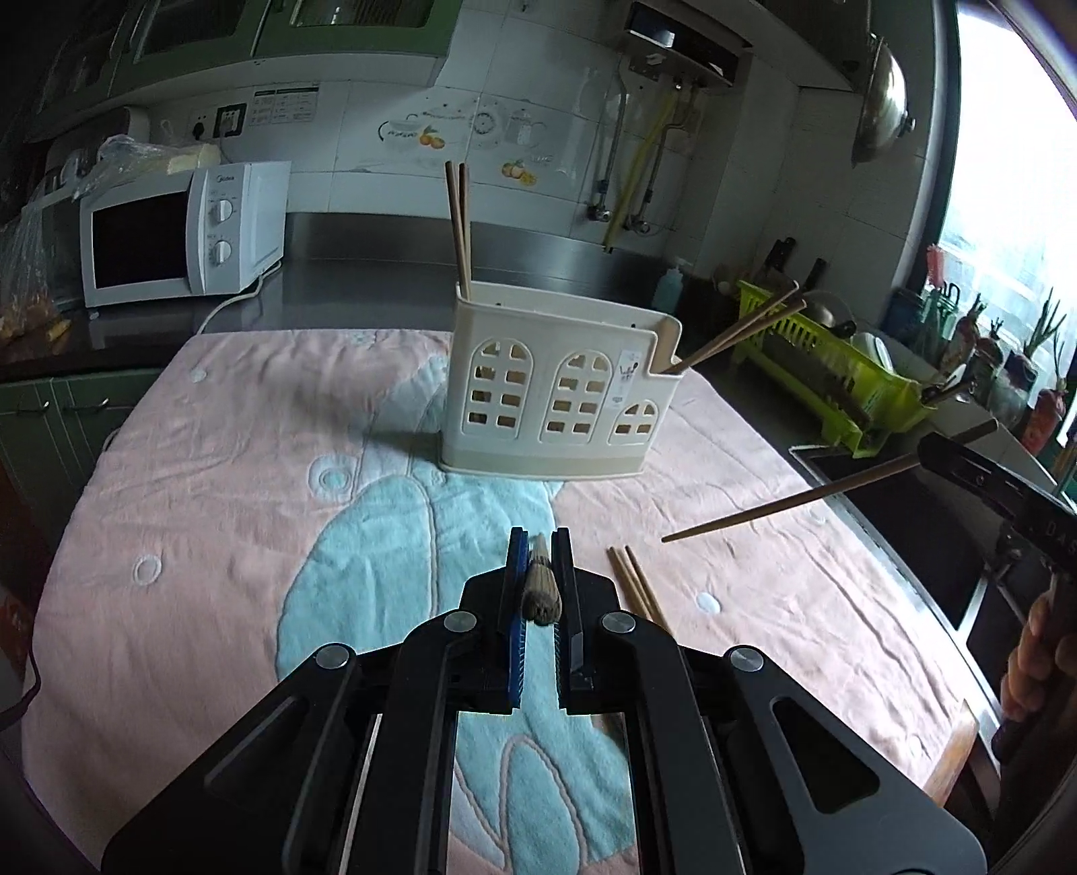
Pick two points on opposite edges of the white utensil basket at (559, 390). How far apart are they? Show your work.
Physical span ≈ 15.6 cm
Edges: (553, 479), (573, 295)
Span in pixels = √((573 - 553)² + (479 - 295)²) = 185 px
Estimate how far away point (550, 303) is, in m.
0.328
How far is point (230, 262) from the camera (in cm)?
52.2
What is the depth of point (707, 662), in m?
0.067
